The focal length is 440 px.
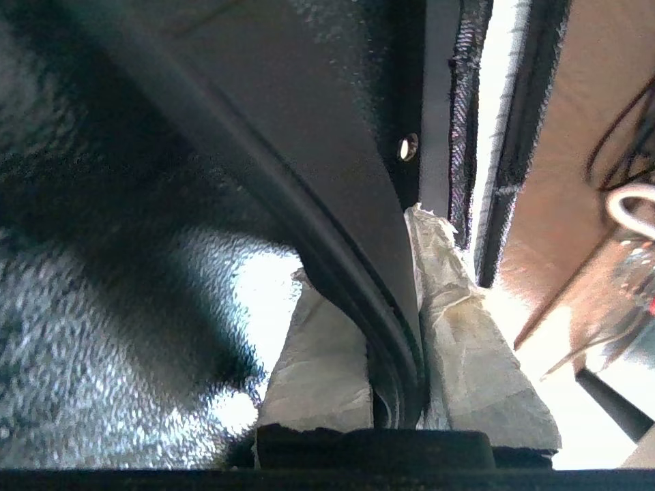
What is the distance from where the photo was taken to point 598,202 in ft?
1.58

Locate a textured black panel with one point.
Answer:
(312, 101)

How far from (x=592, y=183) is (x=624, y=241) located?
157mm

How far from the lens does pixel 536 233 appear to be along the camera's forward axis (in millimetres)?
468

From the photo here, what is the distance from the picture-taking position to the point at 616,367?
81.2 cm

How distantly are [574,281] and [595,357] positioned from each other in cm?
27.1

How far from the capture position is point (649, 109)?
0.42 metres

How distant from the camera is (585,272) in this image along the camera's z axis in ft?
1.85

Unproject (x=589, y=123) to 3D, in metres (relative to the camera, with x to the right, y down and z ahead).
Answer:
(0.244, -0.113, 0.400)

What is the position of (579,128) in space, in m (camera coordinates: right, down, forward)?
(0.233, -0.108, 0.398)

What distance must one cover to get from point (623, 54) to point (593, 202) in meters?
0.17

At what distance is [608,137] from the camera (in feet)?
1.39

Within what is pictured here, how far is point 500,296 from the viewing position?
1.657 ft

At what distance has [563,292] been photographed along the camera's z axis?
1.876 ft
